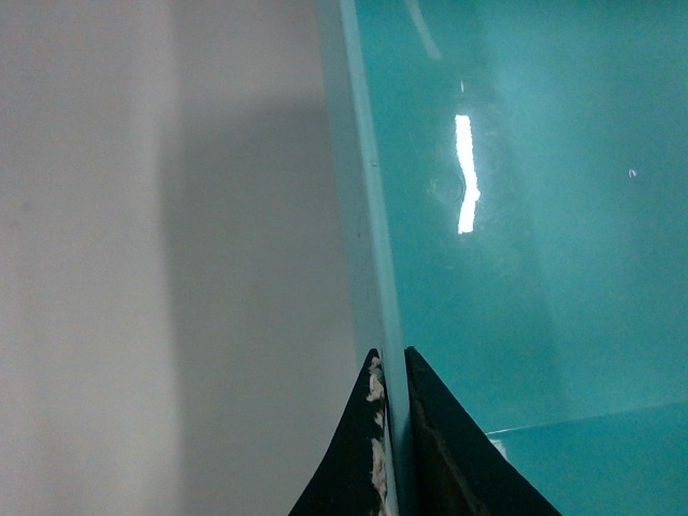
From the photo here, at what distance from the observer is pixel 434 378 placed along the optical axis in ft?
0.27

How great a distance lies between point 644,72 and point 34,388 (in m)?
0.35

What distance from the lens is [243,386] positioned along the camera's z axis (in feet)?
0.75

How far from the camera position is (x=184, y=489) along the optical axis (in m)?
0.21

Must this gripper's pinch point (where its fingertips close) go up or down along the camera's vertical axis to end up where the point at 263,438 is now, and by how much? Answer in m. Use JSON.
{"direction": "down", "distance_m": 0.065}

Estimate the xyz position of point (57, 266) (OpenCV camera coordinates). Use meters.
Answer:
(-0.156, -0.001, 0.230)

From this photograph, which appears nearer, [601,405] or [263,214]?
[601,405]

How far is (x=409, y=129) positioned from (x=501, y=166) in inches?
1.85

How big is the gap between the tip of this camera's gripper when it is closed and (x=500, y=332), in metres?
0.11

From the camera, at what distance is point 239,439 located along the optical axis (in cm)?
22.2

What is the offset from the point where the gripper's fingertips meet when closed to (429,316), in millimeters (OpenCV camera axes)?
(25, -1, 89)

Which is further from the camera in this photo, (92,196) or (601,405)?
(92,196)

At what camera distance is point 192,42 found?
27.4 cm

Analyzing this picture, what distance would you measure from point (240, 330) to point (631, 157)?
22.0 centimetres

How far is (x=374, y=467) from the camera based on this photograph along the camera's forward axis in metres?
0.07

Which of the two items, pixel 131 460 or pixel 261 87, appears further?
pixel 261 87

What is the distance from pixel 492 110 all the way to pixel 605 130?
0.06 m

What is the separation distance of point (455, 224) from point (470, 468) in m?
0.14

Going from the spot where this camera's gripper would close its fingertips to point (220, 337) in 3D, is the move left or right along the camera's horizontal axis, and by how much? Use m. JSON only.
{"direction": "left", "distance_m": 0.079}

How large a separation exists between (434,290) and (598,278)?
0.08 m

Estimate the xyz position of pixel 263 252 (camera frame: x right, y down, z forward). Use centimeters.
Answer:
(-5.0, -0.9, 24.8)

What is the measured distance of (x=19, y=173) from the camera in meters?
0.24

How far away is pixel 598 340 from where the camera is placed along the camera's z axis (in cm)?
19.9

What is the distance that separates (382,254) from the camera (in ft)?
0.29

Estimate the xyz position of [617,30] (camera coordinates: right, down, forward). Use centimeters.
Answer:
(13.8, -12.3, 22.5)
